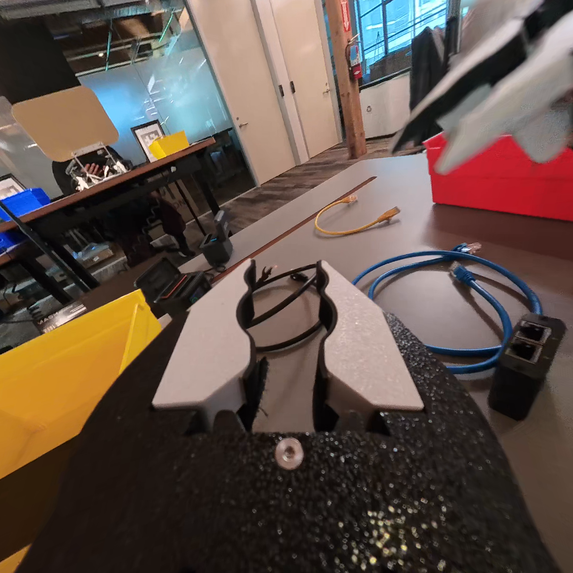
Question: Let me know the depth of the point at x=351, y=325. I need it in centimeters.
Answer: Around 8.7 cm

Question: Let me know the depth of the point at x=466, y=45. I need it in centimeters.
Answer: Around 138.8 cm

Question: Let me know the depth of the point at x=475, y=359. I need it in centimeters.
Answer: Around 20.1 cm

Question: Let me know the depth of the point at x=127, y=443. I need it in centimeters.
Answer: Around 5.4 cm

